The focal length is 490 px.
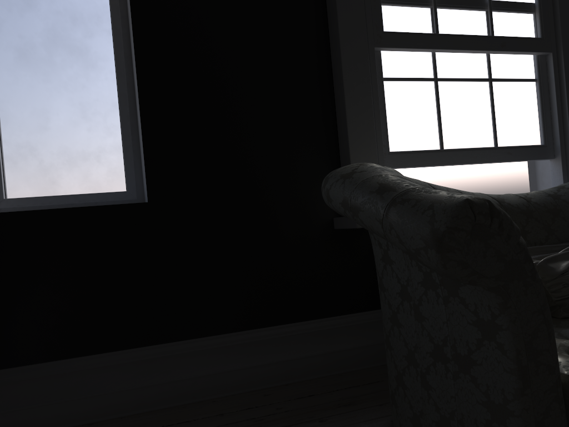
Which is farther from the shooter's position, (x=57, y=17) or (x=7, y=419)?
(x=57, y=17)

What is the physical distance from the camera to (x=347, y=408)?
7.70 feet

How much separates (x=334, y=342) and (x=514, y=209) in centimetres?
123

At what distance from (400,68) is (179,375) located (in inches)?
88.0

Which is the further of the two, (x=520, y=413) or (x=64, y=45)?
(x=64, y=45)

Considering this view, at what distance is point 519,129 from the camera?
3355 millimetres

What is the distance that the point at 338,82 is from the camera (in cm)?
289

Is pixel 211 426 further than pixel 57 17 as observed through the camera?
No

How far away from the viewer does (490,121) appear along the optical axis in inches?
129

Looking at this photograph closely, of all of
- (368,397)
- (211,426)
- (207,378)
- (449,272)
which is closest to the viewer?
(449,272)

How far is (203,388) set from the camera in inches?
104

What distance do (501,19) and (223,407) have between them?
2978mm

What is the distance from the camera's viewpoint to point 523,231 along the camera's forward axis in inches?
98.1

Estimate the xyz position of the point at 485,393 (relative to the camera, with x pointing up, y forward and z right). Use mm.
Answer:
(-492, 1425, 581)

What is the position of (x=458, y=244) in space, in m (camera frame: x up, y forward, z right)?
(-0.05, 1.24, 0.44)

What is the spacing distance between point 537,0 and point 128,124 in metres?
2.82

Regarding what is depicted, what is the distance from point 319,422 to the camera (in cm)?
223

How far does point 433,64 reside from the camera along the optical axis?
3.14m

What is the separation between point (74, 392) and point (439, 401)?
1.78 meters

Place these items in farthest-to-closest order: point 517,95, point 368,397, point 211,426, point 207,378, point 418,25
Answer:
point 517,95
point 418,25
point 207,378
point 368,397
point 211,426

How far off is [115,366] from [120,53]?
1.75m

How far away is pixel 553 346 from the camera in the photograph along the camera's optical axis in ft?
4.34

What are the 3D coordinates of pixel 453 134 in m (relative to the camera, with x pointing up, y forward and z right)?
(0.58, 3.19, 1.09)
